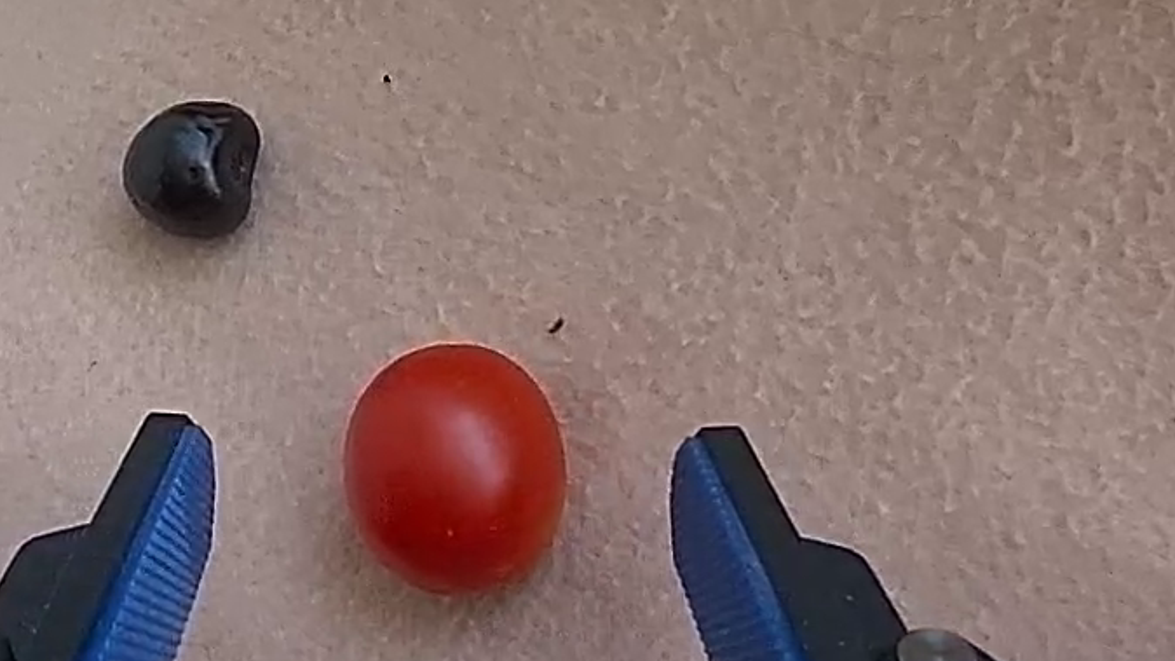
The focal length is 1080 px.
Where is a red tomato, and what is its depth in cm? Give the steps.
Location: (454, 464)
Endpoints: (455, 342), (455, 595)
Apparent size = 595 − 342 = 253 px
Real size ≈ 3.4 cm
Distance = focal length × real size / apparent size = 1080 × 3.4 / 253 = 14.5 cm
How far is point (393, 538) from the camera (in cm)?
13.6
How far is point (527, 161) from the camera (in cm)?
16.7
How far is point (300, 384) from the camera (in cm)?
16.8
